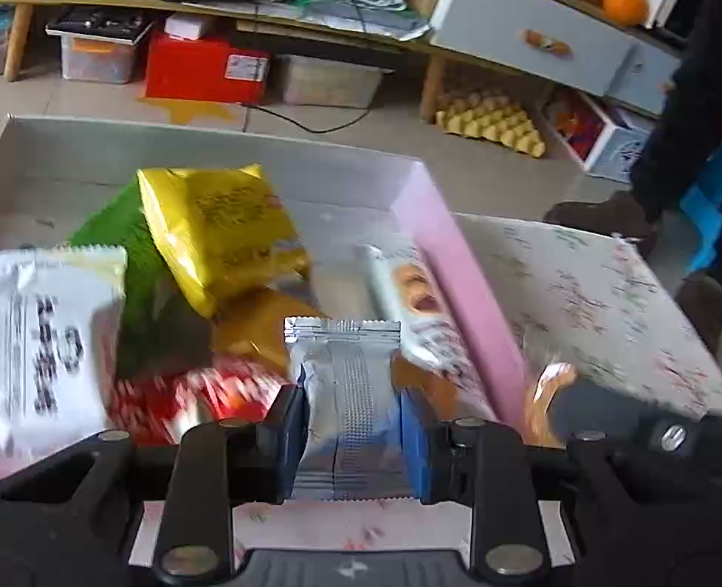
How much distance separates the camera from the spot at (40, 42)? 80.1cm
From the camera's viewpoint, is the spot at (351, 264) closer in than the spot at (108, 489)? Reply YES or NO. NO
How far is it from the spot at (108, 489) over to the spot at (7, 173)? 21.3cm
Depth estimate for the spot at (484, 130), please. 113.0cm
